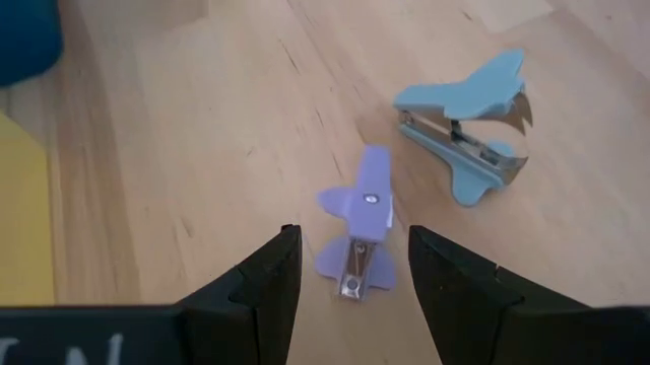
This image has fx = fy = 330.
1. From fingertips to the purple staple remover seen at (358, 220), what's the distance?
approx 1.8 cm
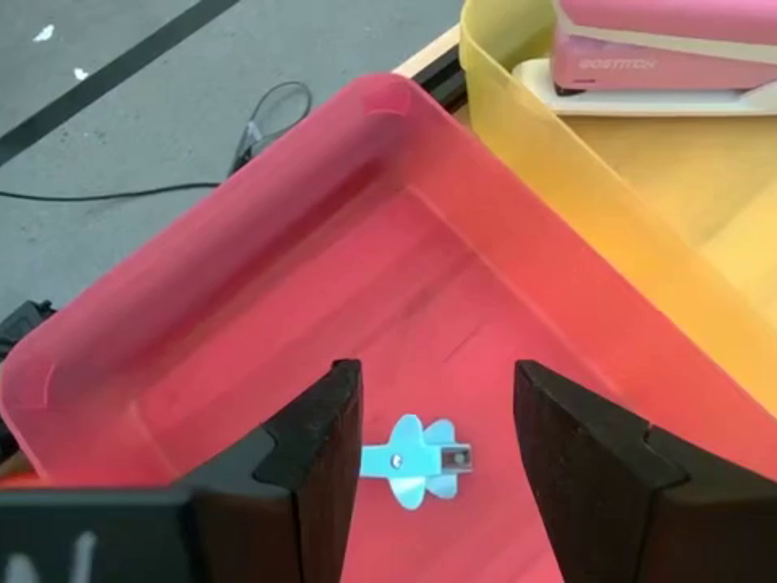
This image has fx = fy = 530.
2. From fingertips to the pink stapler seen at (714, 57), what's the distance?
approx 20.7 cm
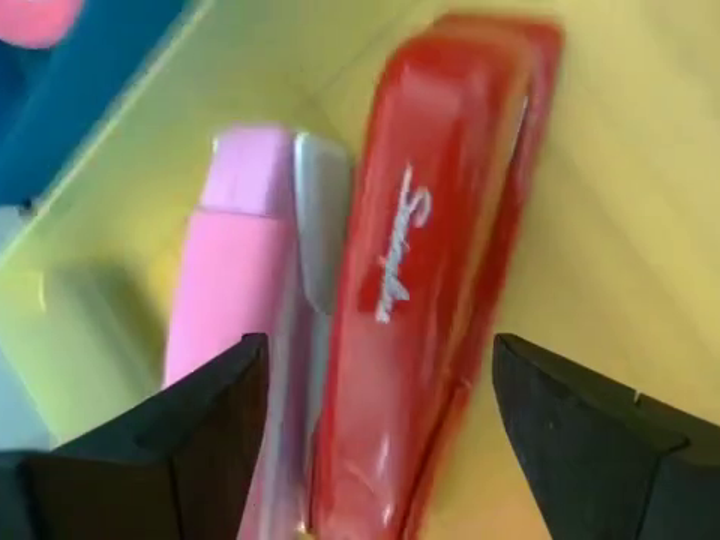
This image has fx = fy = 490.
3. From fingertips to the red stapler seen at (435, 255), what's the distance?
approx 2.6 cm
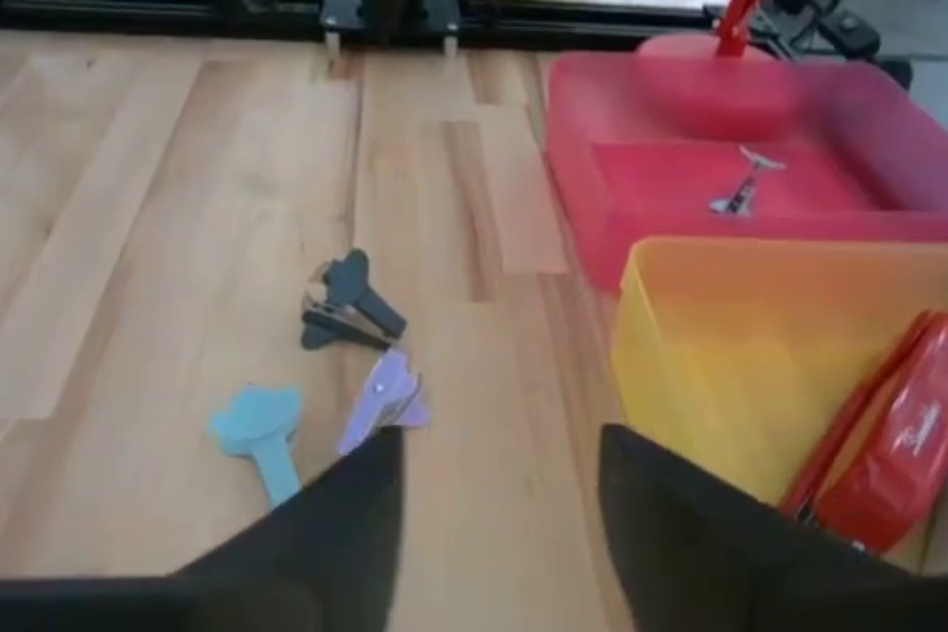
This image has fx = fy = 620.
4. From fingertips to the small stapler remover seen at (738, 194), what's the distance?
approx 41.2 cm
